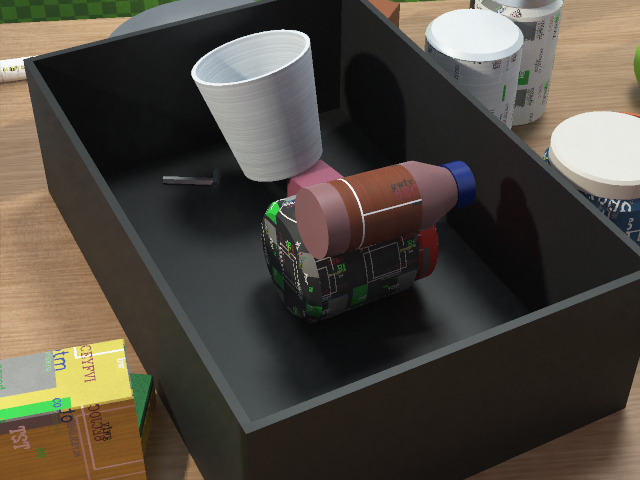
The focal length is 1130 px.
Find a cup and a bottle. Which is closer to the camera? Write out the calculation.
Cup: pixel (265, 104), depth: about 79.3 cm
Bottle: pixel (380, 205), depth: about 68.1 cm
Depths: 68.1 < 79.3
Closer: bottle
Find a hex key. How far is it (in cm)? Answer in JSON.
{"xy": [194, 180], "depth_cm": 87.7}
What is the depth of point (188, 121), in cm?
89.6
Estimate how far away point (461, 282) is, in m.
0.799
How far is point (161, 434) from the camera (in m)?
0.699
